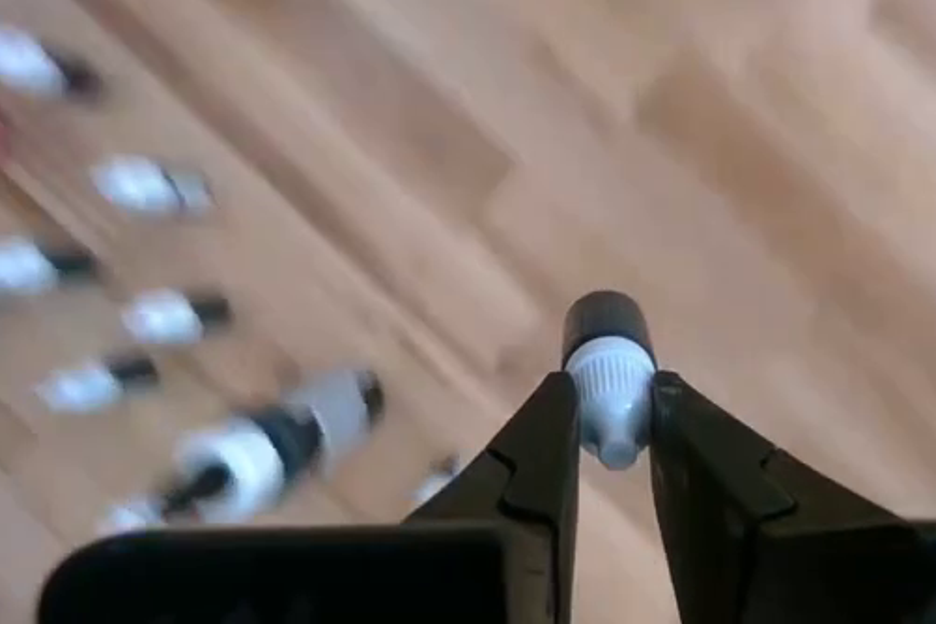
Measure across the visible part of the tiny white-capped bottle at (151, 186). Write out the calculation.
Physical size ≈ 2.2 cm
Opposite edges: (147, 213), (156, 164)
Size in the image = √((156 - 147)² + (213 - 164)²) = 50 px
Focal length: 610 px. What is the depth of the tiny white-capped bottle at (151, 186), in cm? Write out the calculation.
Depth = focal length · physical size / size in the image = 610 · 2.2 / 50 = 26.8 cm
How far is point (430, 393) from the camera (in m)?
0.281
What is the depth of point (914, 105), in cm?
24.4
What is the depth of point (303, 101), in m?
0.275
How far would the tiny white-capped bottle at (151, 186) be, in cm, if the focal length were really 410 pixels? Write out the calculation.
Depth = focal length · physical size / size in the image = 410 · 2.2 / 50 = 18.0 cm
